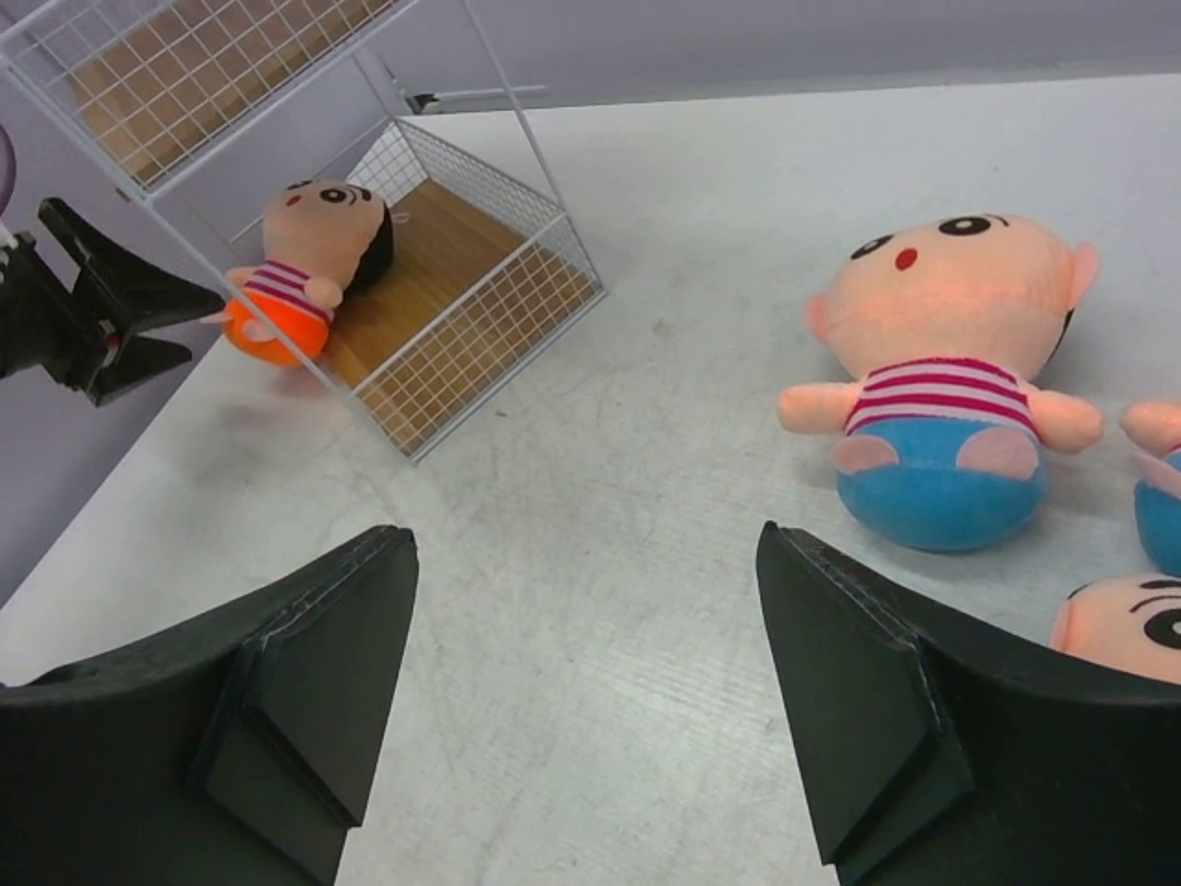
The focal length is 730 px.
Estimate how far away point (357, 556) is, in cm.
11.9
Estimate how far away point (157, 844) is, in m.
0.07
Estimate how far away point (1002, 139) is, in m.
0.48
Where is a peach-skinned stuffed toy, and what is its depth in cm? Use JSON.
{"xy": [945, 314], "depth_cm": 32.8}
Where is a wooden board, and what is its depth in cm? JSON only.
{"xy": [449, 244], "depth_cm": 64.4}
